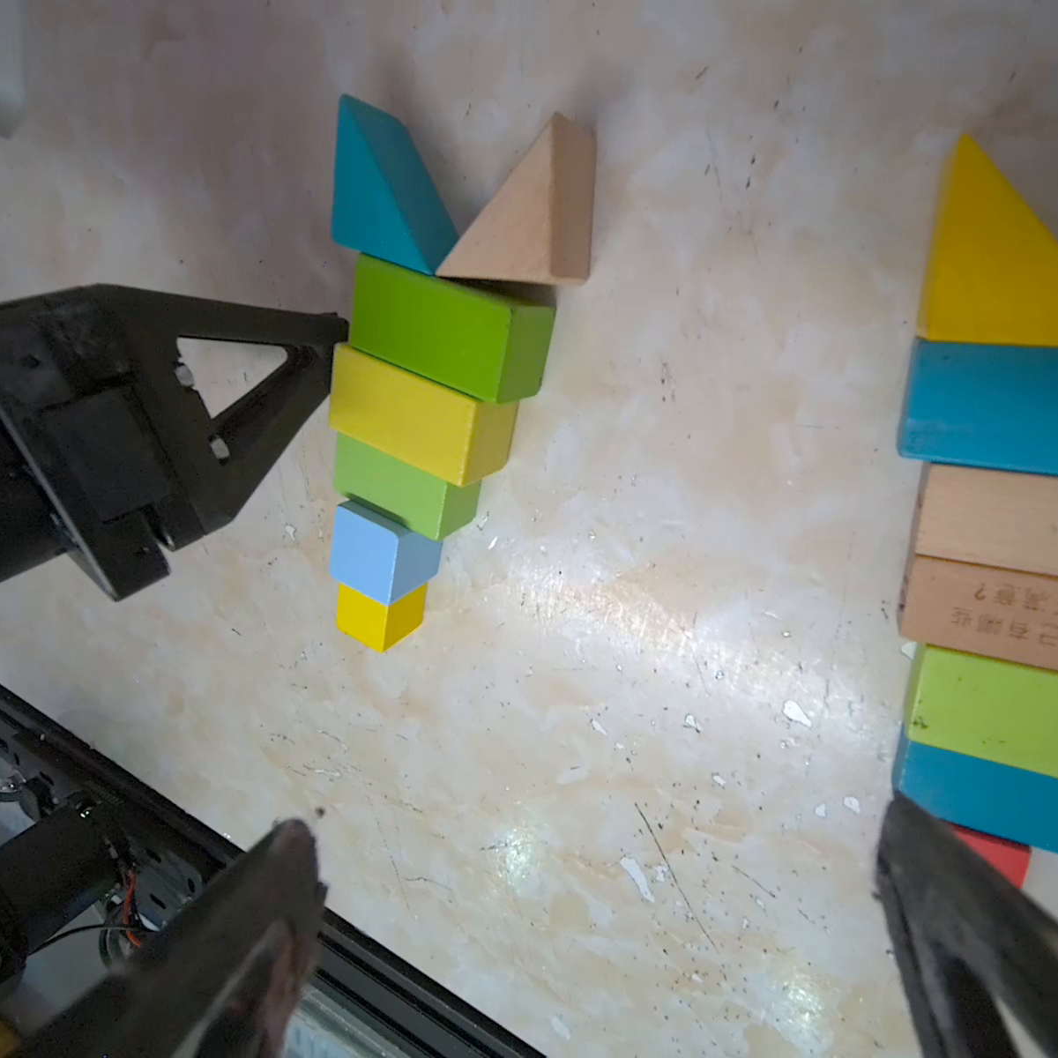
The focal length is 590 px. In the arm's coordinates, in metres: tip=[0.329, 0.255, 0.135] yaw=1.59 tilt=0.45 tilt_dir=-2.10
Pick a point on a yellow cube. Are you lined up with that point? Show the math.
Yellow cube: at (399, 413)
Where the gripper would land: (740, 589)
Error right in the image ≈ -0.113 m
Error up in the image ≈ 0.055 m
Image right, in the arm's axes = (cos(yaw), sin(yaw)) = (cos(1.59), sin(1.59)) = (-0.019, 1.000)
Image up, in the arm's axes = (-sin(yaw), cos(yaw)) = (-1.000, -0.019)
Move = error right · image right + error up · image up = -0.113 · (-0.019, 1.000) + 0.055 · (-1.000, -0.019) = (-0.053, -0.114) m
Goal = tip + move = (0.329, 0.255) + (-0.053, -0.114) = (0.276, 0.141) m
Length of the move = √((-0.053)² + (-0.114)²) = 0.126 m
Lined up (within 0.02 m)? 0.126 ≥ 0.02, so no
